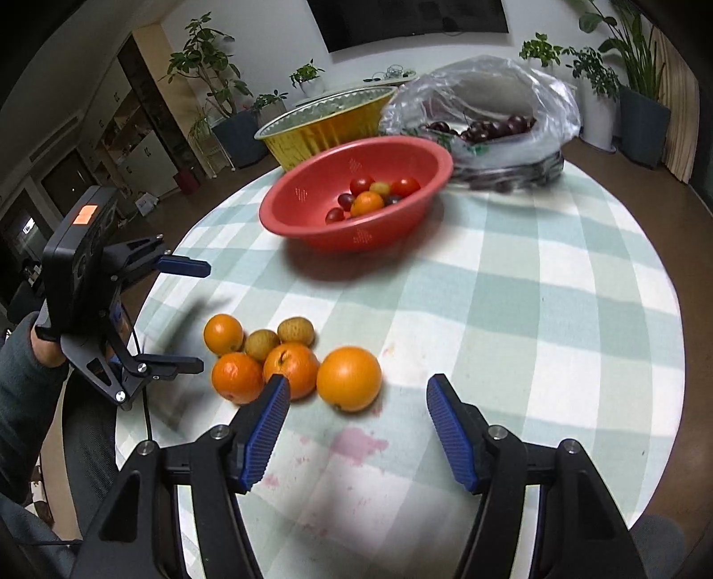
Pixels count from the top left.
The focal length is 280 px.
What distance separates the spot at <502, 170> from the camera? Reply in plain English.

The z-distance from the camera to the spot at <502, 170> is 22.8 cm.

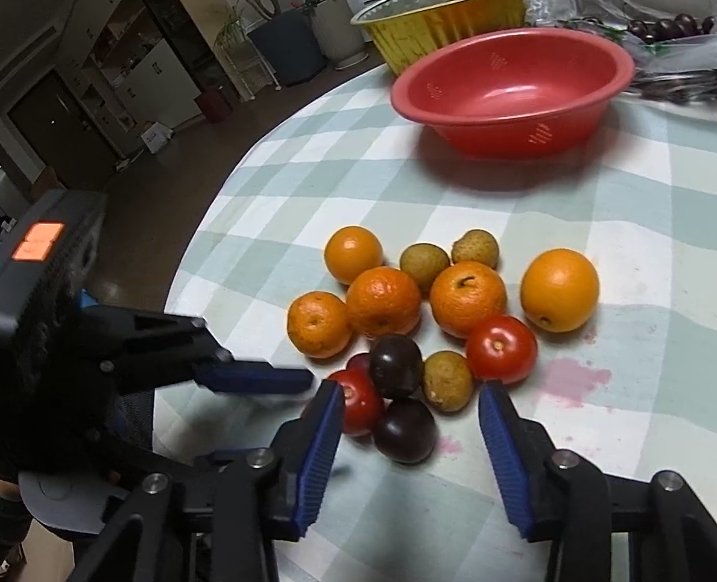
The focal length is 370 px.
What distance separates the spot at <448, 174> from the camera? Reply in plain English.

The z-distance from the camera to the spot at <448, 174> is 26.2 cm.

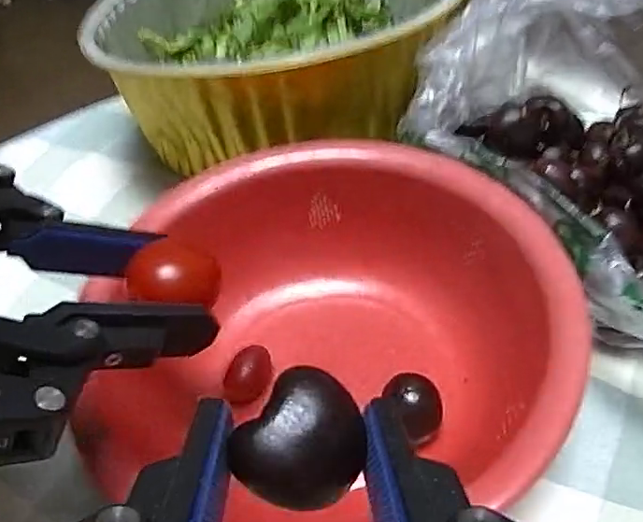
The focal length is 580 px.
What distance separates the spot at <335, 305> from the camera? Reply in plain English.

The z-distance from the camera to the spot at <335, 305> is 27.1 cm.

